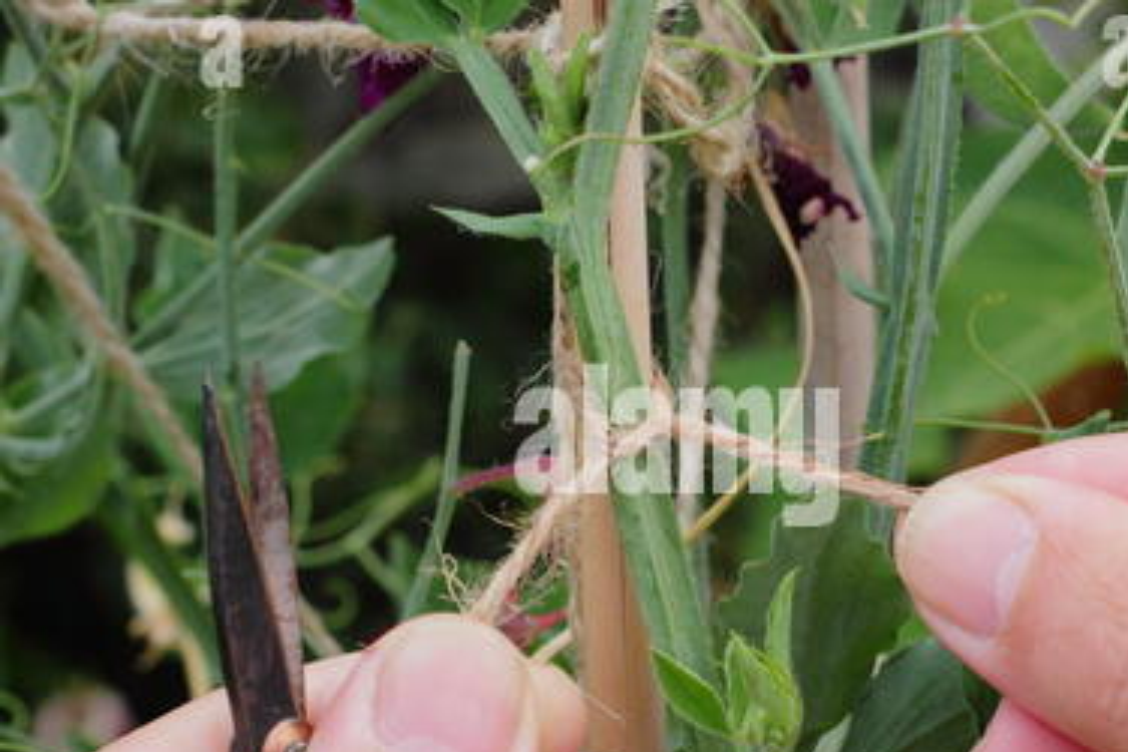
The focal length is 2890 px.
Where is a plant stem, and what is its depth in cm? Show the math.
Location: (227, 239)
Opposite edges: (221, 88), (239, 401)
Apparent size = sqrt((239 - 221)^2 + (401 - 88)^2) = 314 px
Real size ≈ 4.0 cm
Distance from the camera = focal length * real size / apparent size = 2890 * 4.0 / 314 = 36.8 cm
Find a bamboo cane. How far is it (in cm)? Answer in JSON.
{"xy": [837, 326], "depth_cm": 36.5}
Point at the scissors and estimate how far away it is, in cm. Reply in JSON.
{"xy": [254, 642], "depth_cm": 29.0}
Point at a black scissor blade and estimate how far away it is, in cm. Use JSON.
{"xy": [242, 615], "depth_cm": 28.9}
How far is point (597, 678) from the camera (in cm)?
30.5
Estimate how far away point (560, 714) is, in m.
0.302
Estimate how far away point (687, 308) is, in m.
0.358
